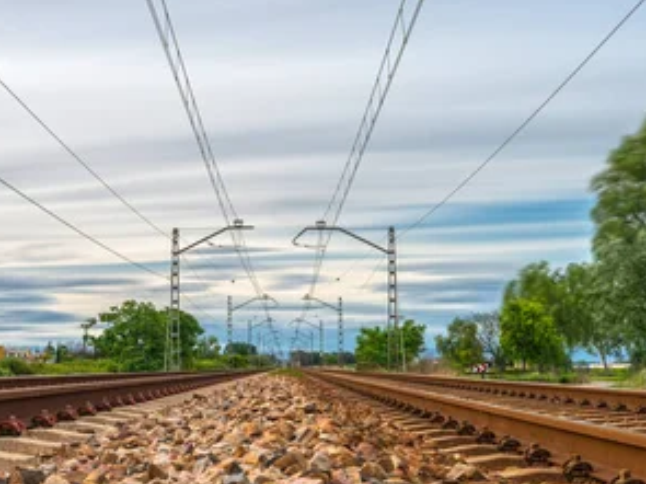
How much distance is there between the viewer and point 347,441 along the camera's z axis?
775 centimetres

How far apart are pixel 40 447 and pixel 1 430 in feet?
3.12

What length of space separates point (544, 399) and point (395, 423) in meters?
6.04

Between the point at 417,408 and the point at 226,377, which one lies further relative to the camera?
the point at 226,377

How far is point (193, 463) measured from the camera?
21.6 feet

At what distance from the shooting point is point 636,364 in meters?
52.4

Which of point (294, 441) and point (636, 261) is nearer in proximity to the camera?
point (294, 441)

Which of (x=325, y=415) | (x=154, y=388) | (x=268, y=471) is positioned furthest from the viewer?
(x=154, y=388)

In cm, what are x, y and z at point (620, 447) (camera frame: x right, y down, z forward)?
(169, 117, 623)

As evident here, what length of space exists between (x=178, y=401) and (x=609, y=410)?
672 centimetres

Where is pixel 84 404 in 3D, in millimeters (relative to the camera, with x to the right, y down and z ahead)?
(-2944, 1998, 13185)

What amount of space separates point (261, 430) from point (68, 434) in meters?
1.70

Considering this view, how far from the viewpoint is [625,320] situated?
4604 centimetres

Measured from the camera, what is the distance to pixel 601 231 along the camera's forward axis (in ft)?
164

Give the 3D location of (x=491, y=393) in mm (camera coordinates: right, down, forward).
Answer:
(3000, 2696, 19419)

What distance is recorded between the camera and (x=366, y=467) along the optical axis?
5776mm

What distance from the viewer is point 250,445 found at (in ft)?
24.2

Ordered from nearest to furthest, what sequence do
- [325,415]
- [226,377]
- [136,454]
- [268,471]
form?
1. [268,471]
2. [136,454]
3. [325,415]
4. [226,377]

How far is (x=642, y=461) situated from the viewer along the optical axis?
590 centimetres

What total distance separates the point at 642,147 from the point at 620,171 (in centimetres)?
149

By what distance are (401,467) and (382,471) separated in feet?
1.84

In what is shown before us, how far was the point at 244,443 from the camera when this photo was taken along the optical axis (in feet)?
25.6
